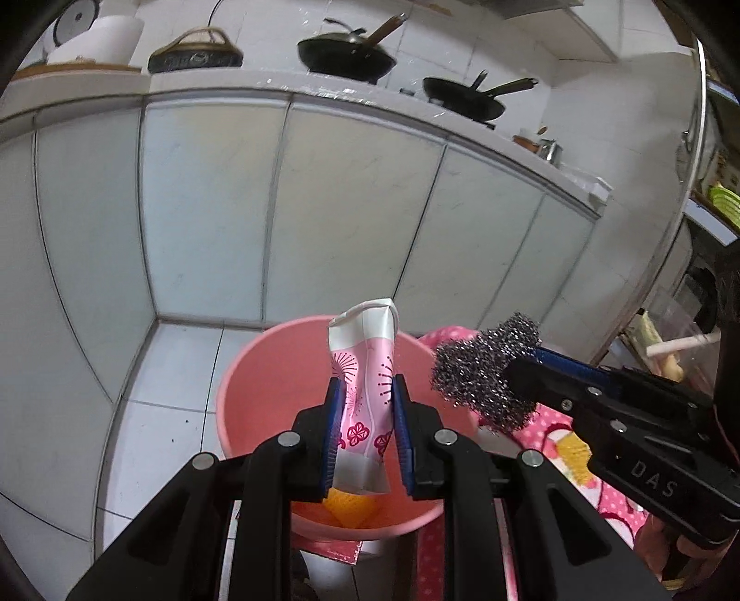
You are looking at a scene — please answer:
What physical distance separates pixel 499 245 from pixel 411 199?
35.2cm

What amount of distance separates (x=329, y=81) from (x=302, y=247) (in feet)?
1.42

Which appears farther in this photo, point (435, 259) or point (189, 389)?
point (435, 259)

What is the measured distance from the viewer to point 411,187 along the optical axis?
0.68 metres

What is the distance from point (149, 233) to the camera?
0.59m

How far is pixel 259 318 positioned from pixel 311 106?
24.57 inches

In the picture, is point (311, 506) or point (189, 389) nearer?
point (311, 506)

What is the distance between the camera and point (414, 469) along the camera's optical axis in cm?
6.9

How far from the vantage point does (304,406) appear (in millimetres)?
353

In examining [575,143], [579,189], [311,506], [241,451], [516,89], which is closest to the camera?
[241,451]

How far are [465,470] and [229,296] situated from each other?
840 millimetres

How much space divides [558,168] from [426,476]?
132.7cm

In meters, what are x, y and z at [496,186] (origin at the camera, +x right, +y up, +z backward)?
(0.370, 0.368, -0.706)

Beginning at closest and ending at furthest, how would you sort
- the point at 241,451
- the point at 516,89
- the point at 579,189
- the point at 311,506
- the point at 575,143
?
1. the point at 241,451
2. the point at 311,506
3. the point at 516,89
4. the point at 579,189
5. the point at 575,143

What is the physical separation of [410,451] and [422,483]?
0.01m

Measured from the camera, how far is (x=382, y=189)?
0.67 metres

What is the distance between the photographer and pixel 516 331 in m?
0.14

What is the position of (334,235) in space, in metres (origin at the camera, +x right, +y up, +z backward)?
(-0.089, 0.207, -0.727)

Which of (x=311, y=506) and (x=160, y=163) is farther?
(x=160, y=163)

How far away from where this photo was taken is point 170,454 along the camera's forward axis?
19.73 inches

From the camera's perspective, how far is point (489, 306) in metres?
1.01

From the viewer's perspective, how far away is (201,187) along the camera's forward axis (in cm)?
56.0

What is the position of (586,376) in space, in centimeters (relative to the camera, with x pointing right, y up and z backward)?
(11.1, -3.2, -11.1)
